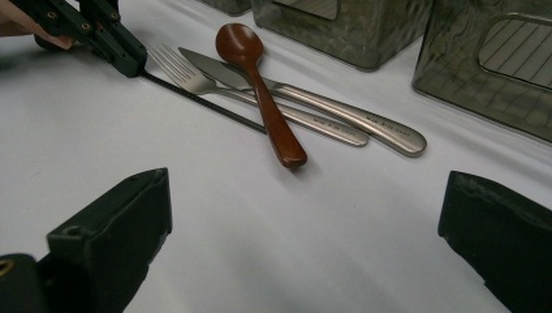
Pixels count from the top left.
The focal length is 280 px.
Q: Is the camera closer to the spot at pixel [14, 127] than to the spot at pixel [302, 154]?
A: no
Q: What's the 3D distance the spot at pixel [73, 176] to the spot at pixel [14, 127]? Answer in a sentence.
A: The actual distance between the spot at pixel [73, 176] and the spot at pixel [14, 127] is close to 4.1 in.
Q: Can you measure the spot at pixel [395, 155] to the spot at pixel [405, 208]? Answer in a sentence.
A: The segment joining the spot at pixel [395, 155] and the spot at pixel [405, 208] has a length of 1.3 in.
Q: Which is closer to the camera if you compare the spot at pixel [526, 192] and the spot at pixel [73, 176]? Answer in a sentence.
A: In the depth comparison of the spot at pixel [526, 192] and the spot at pixel [73, 176], the closer one is the spot at pixel [526, 192].
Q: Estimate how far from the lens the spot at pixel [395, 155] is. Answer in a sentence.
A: Along the camera's viewing axis, the spot at pixel [395, 155] is 6.4 in out.
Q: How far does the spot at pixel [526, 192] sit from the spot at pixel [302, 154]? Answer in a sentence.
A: Going straight from the spot at pixel [302, 154] to the spot at pixel [526, 192] covers 4.4 in.
